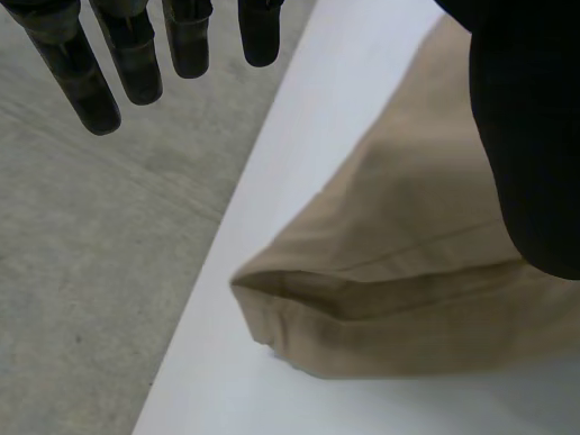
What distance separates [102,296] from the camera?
507 mm

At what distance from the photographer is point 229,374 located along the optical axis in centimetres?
35.6

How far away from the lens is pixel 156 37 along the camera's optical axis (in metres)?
0.593

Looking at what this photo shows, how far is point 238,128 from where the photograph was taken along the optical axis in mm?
634

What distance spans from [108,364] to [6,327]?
115 millimetres

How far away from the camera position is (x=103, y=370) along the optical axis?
1.623 ft

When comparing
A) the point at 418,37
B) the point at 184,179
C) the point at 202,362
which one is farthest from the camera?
the point at 184,179

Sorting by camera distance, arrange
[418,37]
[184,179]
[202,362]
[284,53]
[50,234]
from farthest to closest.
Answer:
[284,53] → [184,179] → [50,234] → [202,362] → [418,37]

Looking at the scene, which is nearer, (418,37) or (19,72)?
(418,37)

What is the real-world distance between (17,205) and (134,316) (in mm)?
181

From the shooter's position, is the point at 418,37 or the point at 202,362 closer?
the point at 418,37

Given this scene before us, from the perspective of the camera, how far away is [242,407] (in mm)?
315

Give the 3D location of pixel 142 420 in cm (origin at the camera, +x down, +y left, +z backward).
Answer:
(23.3, 16.9, -48.9)

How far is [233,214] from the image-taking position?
565 millimetres

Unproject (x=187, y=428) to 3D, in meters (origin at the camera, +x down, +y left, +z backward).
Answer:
(0.186, 0.090, -0.377)

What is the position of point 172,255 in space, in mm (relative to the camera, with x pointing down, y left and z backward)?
(49, 150, -557)

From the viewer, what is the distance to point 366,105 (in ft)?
1.220

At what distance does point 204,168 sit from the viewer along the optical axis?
0.599 metres

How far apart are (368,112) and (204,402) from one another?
281 mm

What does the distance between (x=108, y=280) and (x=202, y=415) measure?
226 mm

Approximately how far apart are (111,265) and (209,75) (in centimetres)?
29.6

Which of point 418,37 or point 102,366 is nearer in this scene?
point 418,37

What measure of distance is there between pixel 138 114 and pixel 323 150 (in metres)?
0.282
